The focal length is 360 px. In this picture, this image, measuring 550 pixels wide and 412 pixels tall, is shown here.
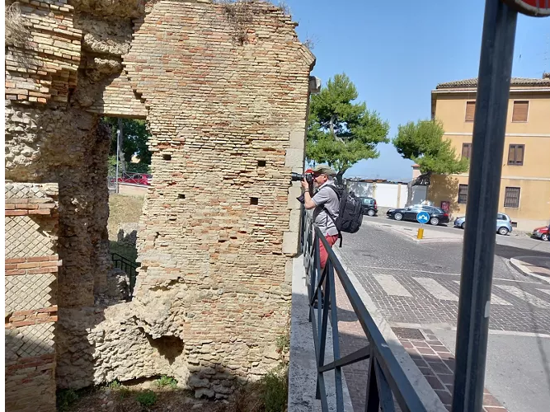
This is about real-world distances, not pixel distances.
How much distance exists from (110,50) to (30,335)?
4.57 meters

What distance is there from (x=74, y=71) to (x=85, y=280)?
3.61 meters

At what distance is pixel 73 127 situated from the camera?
5.96 m

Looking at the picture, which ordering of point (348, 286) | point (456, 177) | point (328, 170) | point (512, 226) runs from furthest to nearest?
point (456, 177) > point (512, 226) > point (328, 170) > point (348, 286)

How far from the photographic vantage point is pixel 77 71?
584 centimetres

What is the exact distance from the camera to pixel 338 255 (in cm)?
932

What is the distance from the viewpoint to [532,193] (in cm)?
430

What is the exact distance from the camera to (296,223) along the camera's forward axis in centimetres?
619

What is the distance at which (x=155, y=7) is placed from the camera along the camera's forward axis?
5.96m

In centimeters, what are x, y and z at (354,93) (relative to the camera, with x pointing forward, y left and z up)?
(2619, -579, 822)

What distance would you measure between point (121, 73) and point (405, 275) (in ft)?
21.3

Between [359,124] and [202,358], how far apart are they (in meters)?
23.0

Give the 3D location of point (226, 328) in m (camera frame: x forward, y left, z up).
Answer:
(6.40, 0.86, -2.17)

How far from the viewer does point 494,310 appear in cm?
529

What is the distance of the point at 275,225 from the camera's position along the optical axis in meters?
6.23

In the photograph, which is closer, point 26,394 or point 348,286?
point 348,286

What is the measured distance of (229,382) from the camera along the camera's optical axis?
21.3 ft

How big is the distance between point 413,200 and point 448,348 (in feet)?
61.4

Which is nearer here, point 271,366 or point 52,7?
point 52,7

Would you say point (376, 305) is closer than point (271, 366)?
Yes

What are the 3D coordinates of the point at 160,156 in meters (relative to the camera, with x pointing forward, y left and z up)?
(6.21, 1.97, 0.84)

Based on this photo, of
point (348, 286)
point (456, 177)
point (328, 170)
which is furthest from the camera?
point (456, 177)

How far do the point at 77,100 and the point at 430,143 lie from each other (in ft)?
38.5
